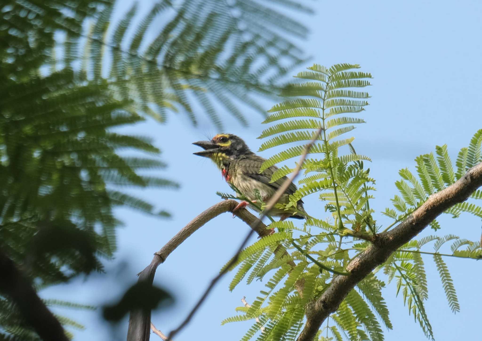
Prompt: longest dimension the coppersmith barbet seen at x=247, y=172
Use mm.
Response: Roughly 145 millimeters.

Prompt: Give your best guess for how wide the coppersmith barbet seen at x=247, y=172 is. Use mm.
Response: Roughly 65 millimeters.

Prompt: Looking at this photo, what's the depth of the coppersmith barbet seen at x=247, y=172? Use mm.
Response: Roughly 853 millimeters.

